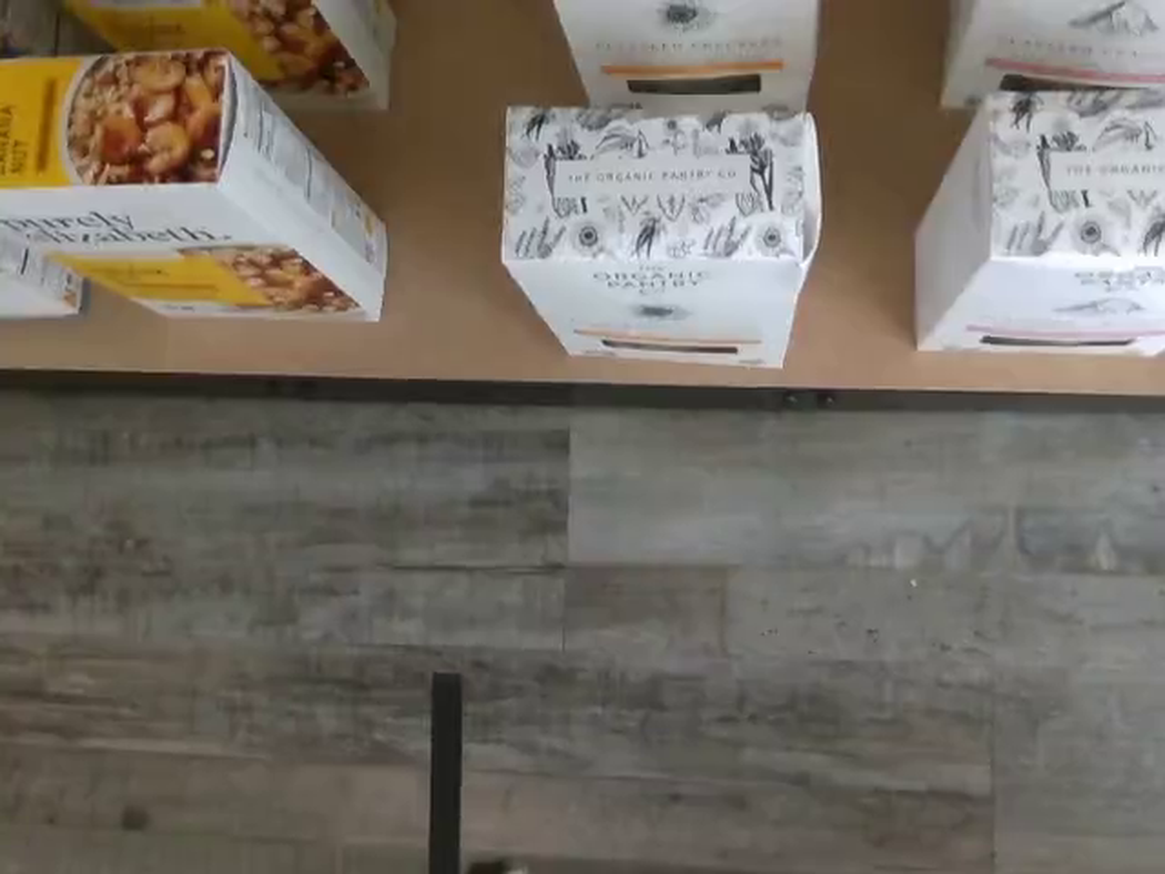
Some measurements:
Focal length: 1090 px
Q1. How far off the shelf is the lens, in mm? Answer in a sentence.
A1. The camera is at 595 millimeters.

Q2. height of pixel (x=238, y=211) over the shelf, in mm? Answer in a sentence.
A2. Its height is 175 millimeters.

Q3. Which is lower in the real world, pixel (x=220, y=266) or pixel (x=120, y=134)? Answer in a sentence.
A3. Pixel (x=220, y=266) is lower.

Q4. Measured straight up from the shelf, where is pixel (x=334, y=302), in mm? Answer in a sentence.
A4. Its height is 42 millimeters.

